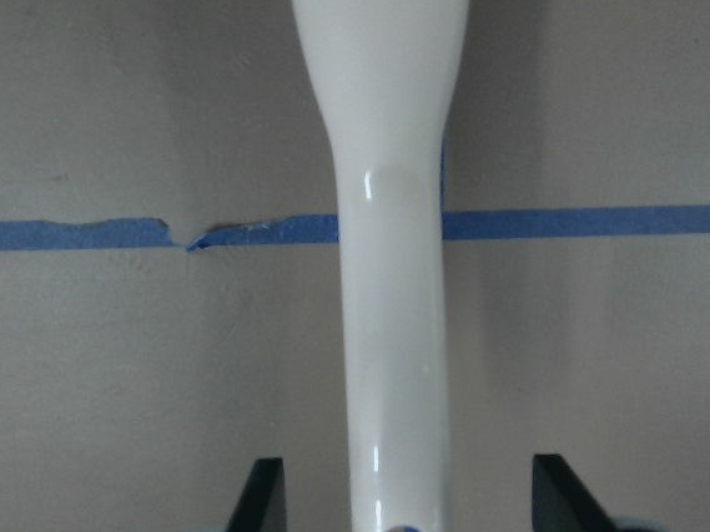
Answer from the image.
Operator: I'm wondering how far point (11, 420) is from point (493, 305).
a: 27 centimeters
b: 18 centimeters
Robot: b: 18 centimeters
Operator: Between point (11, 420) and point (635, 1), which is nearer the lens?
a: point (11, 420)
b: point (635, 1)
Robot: b: point (635, 1)
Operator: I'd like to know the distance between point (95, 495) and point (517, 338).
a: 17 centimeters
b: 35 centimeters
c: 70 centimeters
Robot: a: 17 centimeters
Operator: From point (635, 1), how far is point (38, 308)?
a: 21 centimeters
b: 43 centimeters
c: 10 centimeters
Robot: a: 21 centimeters
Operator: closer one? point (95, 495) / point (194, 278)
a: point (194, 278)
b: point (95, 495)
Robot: a: point (194, 278)
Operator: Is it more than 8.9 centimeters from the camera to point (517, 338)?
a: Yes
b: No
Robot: a: Yes
